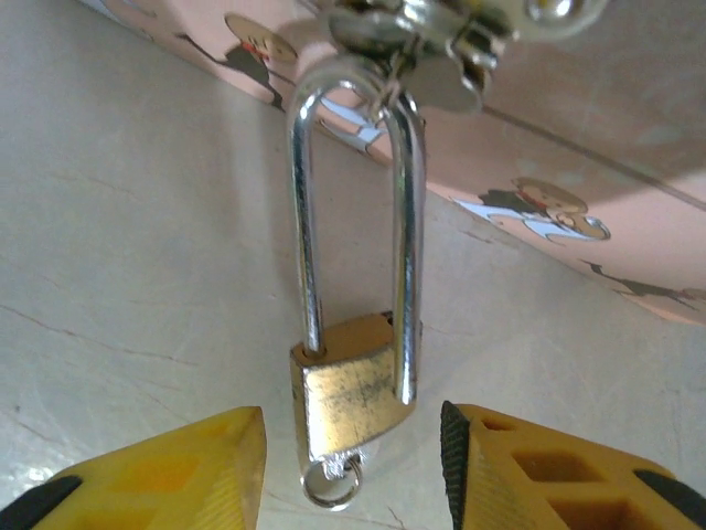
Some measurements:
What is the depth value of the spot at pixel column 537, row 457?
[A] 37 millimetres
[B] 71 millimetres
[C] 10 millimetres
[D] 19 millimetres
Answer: [B]
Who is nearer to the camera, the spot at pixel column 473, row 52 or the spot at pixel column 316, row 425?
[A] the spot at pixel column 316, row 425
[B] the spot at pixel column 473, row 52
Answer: [B]
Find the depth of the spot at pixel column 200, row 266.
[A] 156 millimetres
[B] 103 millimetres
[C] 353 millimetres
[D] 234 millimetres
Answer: [B]
